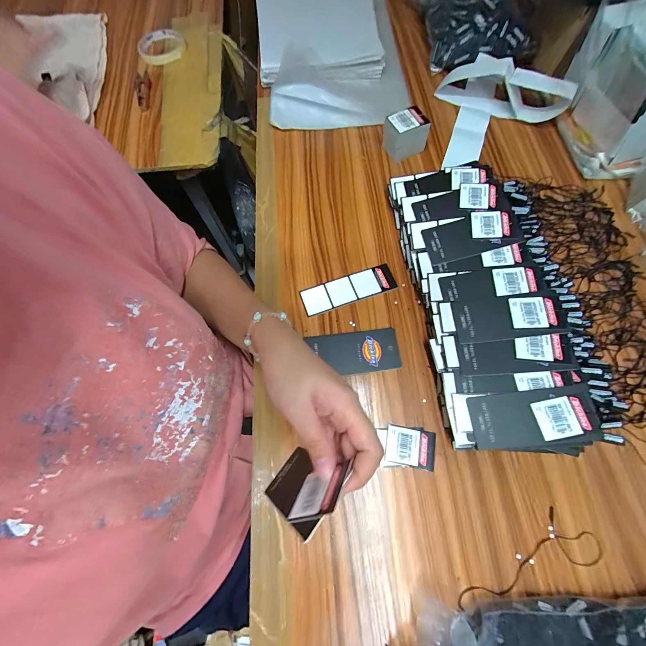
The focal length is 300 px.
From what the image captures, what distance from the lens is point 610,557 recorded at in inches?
10.75

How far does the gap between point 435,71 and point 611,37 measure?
239 millimetres

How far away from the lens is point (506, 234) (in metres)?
0.35

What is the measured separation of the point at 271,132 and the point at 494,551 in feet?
1.98

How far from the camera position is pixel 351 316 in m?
0.36

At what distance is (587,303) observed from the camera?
14.18 inches

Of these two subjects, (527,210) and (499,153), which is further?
(499,153)

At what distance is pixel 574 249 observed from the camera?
0.39m

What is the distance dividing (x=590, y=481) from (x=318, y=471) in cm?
28.8

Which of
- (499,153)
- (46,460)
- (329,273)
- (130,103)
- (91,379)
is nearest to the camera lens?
(46,460)

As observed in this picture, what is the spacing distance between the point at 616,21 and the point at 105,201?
0.61 metres

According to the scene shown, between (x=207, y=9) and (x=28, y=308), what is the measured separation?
81.1 cm

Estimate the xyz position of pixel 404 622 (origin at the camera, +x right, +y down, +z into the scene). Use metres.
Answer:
(0.071, 0.261, 0.260)

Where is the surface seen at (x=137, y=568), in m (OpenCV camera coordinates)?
(-0.122, 0.162, 0.196)

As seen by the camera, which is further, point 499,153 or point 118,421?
point 499,153

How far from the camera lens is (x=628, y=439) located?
0.30 metres

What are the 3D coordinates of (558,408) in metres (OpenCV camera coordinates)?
(0.221, 0.080, 0.280)

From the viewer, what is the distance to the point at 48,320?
156 mm

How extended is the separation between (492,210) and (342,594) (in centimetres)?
43.4

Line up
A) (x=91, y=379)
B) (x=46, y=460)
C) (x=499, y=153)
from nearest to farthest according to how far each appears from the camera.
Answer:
(x=46, y=460) → (x=91, y=379) → (x=499, y=153)

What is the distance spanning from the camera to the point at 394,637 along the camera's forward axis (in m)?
0.26

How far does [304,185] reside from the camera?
441 millimetres

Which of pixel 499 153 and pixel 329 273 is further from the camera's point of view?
pixel 499 153
